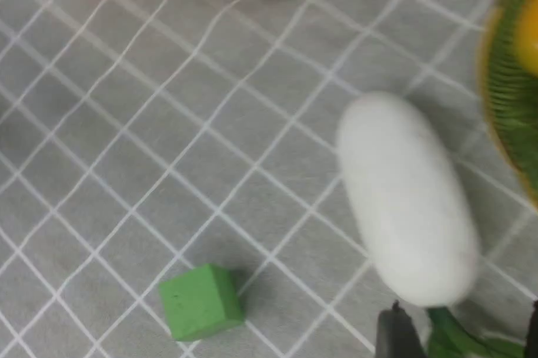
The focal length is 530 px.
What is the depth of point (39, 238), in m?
0.395
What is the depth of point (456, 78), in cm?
33.8
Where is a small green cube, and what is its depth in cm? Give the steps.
Pixel: (198, 294)
Opposite edges: (166, 315), (235, 290)
Apparent span = √((235 - 166)² + (315 - 290)²) = 73 px
Physical span ≈ 4.4 cm
Depth = focal length × physical span / apparent span = 530 × 4.4 / 73 = 31.9 cm
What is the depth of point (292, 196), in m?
0.346
